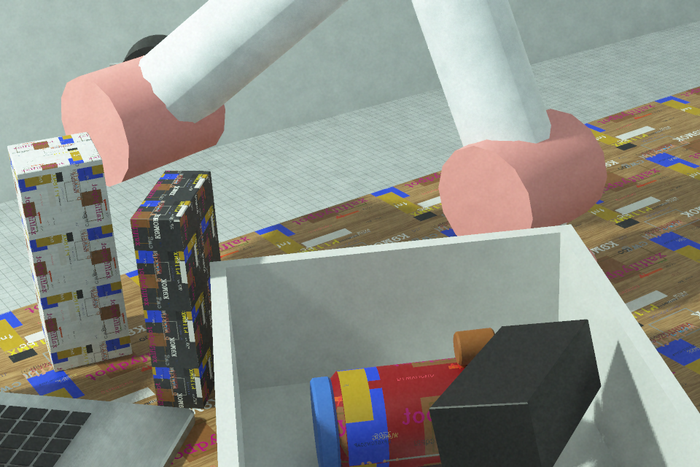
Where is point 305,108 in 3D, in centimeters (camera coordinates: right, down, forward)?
(-13.9, -38.9, 375.1)

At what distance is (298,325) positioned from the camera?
99.8 cm

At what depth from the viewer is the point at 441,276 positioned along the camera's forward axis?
99.5 cm

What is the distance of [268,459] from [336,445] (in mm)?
85

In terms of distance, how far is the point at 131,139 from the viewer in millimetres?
1081

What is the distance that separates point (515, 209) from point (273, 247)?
1.035 ft

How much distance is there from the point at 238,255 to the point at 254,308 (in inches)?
10.76

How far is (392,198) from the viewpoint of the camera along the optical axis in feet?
4.459

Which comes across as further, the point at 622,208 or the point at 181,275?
the point at 622,208

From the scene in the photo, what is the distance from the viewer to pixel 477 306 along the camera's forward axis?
1011 millimetres

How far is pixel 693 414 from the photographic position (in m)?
0.752

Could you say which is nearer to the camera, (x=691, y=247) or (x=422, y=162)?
(x=691, y=247)

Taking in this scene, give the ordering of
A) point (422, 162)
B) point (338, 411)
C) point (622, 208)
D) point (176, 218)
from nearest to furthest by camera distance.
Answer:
point (338, 411), point (176, 218), point (622, 208), point (422, 162)

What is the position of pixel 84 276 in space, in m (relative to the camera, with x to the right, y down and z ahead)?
(-0.229, 0.037, 1.039)

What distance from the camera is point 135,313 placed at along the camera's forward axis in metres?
1.154

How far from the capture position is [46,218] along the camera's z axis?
1.006 meters

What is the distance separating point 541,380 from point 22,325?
1.905 feet

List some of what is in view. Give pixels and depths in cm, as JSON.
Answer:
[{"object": "cylinder", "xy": [470, 344], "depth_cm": 87.7}]
